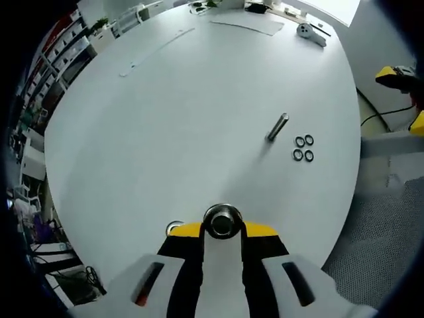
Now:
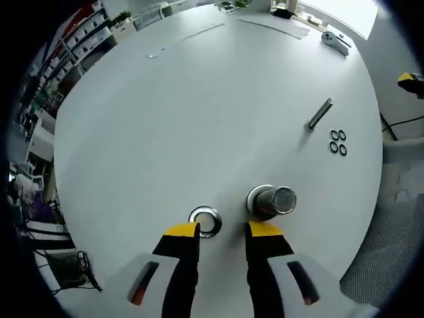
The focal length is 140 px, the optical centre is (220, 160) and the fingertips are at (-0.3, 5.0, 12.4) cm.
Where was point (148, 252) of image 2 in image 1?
[152, 253]
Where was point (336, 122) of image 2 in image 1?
[302, 128]
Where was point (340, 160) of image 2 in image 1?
[306, 167]
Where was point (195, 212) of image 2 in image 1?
[170, 225]
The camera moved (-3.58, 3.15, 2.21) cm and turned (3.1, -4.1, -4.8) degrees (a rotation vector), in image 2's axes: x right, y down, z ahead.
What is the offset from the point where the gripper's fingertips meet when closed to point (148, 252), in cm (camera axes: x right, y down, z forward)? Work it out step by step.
Match in image 1: (152, 253)
Lens distortion: too large to triangulate
Estimated depth ~ 13.0 cm
Right of the camera ~ -9.1 cm
Down from the camera ~ 11.6 cm
From the fingertips = (right, down, depth) - fingertips = (-9.1, 11.6, 13.0) - (-0.3, 5.0, 12.4) = (-8.8, 6.6, 0.6) cm
Would the fingertips close on that exact spot? no
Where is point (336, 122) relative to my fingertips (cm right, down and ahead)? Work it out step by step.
Match in image 1: (302, 128)
Lens distortion: too large to triangulate
Estimated depth ~ 16.7 cm
Right of the camera ~ 19.3 cm
Down from the camera ~ -6.2 cm
From the fingertips = (right, down, depth) - fingertips = (19.3, -6.2, 16.7) - (-0.3, 5.0, 12.4) = (19.6, -11.2, 4.3) cm
Would the fingertips close on that exact spot? no
